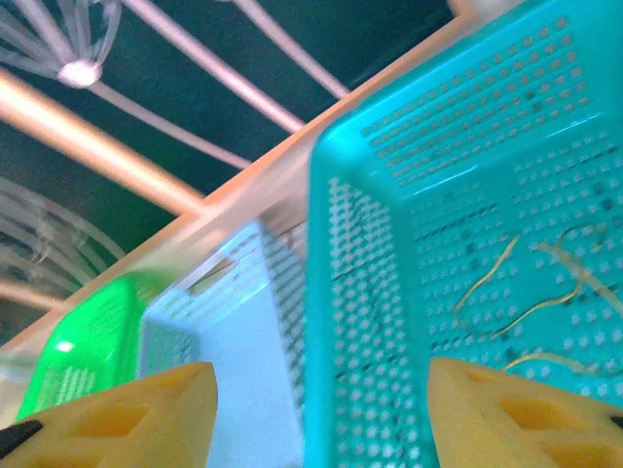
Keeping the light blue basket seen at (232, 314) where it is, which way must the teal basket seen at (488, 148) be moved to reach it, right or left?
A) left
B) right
A)
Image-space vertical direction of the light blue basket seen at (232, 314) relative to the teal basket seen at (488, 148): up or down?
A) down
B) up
A)
